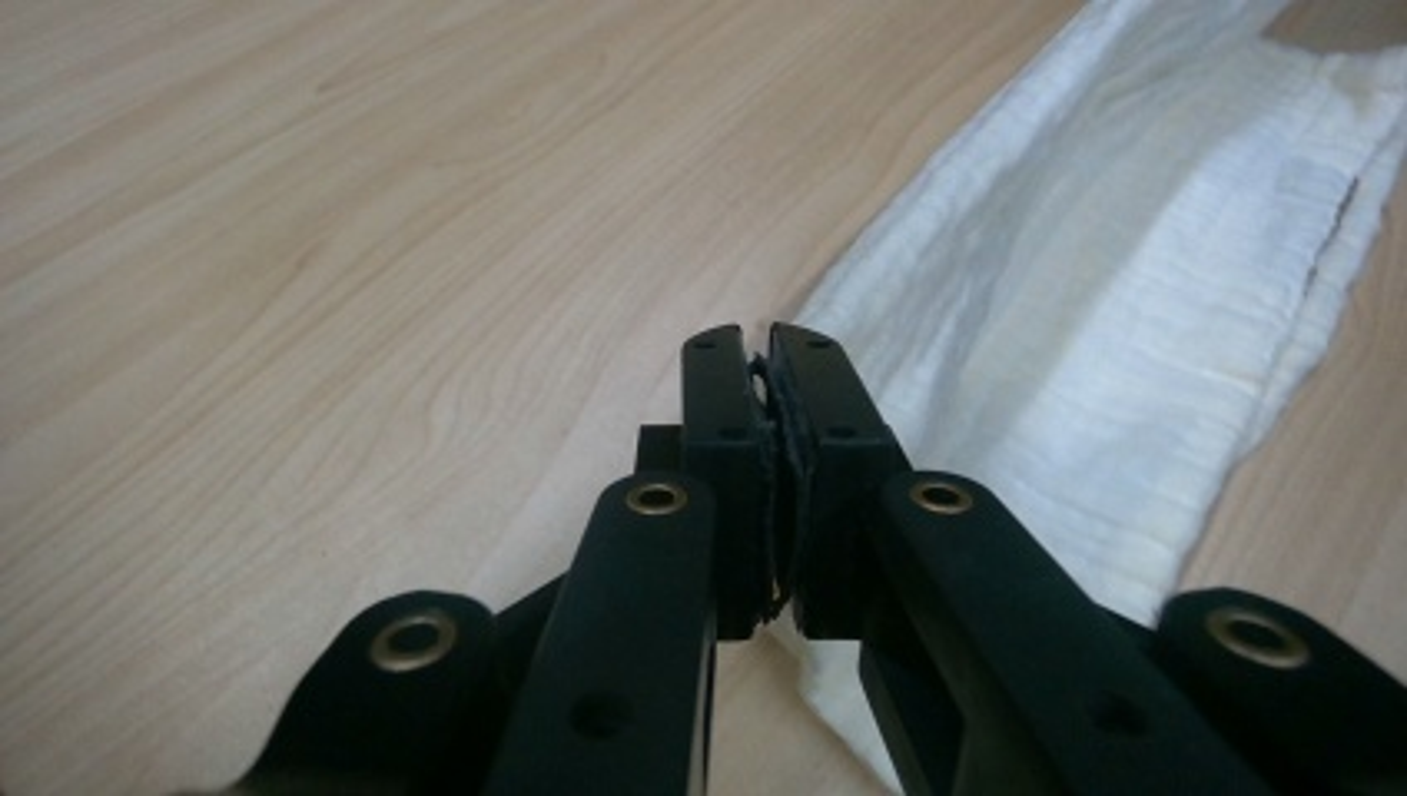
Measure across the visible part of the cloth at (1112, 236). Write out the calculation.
True size: about 11.9 cm
Endpoints: (955, 137), (1314, 365)
Apparent size = sqrt((1314 - 955)^2 + (365 - 137)^2) = 425 px
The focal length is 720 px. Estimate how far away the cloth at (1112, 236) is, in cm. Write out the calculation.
Depth = focal length * true size / apparent size = 720 * 11.9 / 425 = 20.2 cm
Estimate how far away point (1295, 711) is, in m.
0.051
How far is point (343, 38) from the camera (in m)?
0.271
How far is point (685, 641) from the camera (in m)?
0.057
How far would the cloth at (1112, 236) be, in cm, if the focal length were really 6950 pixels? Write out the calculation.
Depth = focal length * true size / apparent size = 6950 * 11.9 / 425 = 194.6 cm
